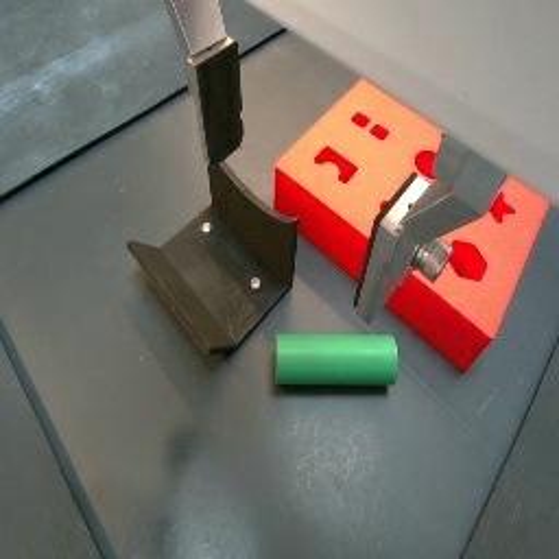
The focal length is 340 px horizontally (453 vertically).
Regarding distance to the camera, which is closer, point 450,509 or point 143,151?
point 450,509

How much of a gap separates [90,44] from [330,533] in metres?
0.485

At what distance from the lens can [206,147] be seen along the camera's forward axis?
15.9cm

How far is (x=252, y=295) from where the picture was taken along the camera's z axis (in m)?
0.329

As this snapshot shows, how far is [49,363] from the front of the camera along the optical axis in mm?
300

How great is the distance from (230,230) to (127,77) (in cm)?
23.2

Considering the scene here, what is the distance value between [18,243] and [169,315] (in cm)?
18.3

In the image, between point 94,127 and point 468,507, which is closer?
point 468,507

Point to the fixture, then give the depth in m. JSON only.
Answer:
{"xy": [219, 274], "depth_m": 0.339}

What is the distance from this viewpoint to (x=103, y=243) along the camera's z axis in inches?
14.24

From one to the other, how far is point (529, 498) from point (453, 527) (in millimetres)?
53

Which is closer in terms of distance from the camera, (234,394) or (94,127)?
(234,394)

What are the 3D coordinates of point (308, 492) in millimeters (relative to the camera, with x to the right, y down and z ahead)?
(27, 122, 259)

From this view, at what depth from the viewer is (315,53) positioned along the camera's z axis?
0.545 meters

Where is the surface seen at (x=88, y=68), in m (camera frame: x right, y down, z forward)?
(-0.231, -0.198, 0.423)

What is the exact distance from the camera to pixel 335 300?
1.104ft

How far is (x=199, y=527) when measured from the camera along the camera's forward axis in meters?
0.247

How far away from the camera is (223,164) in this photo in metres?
0.330
